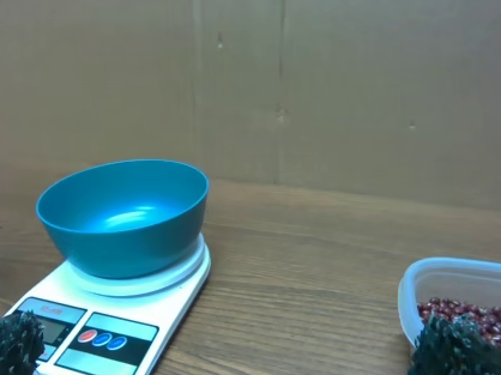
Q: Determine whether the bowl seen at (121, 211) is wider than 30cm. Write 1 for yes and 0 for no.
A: 0
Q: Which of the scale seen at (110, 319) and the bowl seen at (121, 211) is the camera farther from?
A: The bowl
